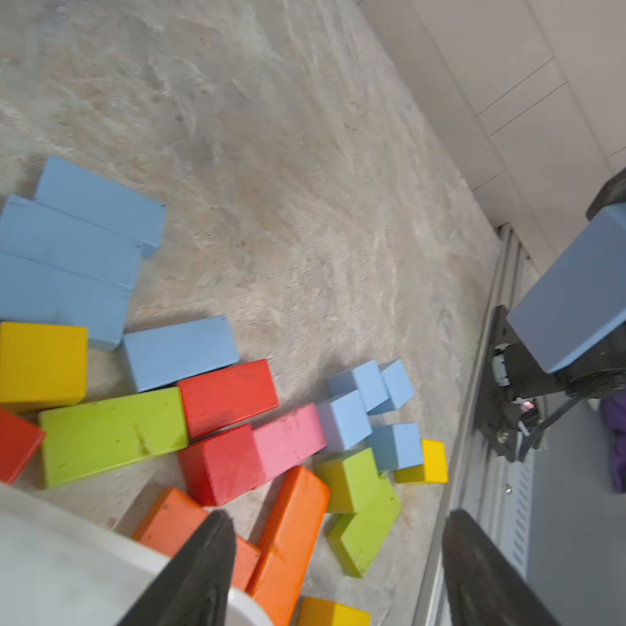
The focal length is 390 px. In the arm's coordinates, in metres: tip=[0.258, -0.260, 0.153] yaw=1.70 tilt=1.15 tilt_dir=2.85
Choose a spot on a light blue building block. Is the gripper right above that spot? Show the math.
Light blue building block: at (75, 190)
Where the gripper would land: (154, 532)
Offset right in the image ≈ -0.072 m
Offset up in the image ≈ 0.142 m
Image right, in the arm's axes = (cos(yaw), sin(yaw)) = (cos(1.70), sin(1.70)) = (-0.129, 0.992)
Image up, in the arm's axes = (-sin(yaw), cos(yaw)) = (-0.992, -0.129)
Move = offset right × image right + offset up × image up = -0.072 × (-0.129, 0.992) + 0.142 × (-0.992, -0.129) = (-0.132, -0.090) m
Goal = tip + move = (0.258, -0.260) + (-0.132, -0.090) = (0.126, -0.350) m
Distance to move = √((-0.132)² + (-0.090)²) = 0.160 m
Lined up (within 0.02 m)? 0.160 ≥ 0.02, so no
